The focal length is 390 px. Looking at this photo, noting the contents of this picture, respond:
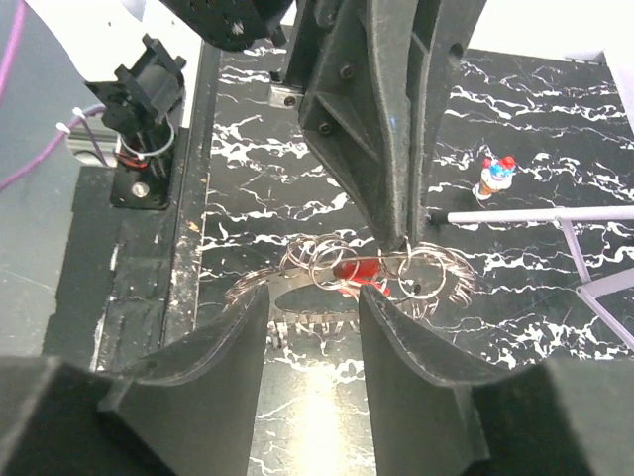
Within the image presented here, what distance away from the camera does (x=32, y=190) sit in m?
0.469

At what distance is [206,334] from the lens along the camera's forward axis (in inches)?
3.67

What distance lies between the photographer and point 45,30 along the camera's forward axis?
554 mm

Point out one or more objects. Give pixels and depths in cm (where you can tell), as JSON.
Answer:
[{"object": "music stand leg", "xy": [535, 212], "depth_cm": 42.9}, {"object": "red key", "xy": [359, 271]}, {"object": "keyring", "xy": [314, 262]}]

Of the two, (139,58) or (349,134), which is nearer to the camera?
(349,134)

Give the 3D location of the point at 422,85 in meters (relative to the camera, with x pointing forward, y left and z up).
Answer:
(0.150, -0.041, 0.060)

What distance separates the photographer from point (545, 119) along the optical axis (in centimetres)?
64.5

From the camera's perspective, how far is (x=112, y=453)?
41 mm

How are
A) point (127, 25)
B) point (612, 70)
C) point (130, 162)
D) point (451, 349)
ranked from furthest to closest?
point (612, 70)
point (130, 162)
point (127, 25)
point (451, 349)

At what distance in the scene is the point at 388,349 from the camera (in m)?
0.088

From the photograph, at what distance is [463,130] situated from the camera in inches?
23.93

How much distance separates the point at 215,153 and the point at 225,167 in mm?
25

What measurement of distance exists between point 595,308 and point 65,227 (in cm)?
64.0

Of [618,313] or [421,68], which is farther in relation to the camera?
[618,313]

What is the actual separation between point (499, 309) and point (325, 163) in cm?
42.0

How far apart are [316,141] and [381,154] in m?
0.047

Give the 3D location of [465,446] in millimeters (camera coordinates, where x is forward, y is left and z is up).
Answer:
(50, -19, -27)

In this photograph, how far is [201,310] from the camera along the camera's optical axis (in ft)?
1.476
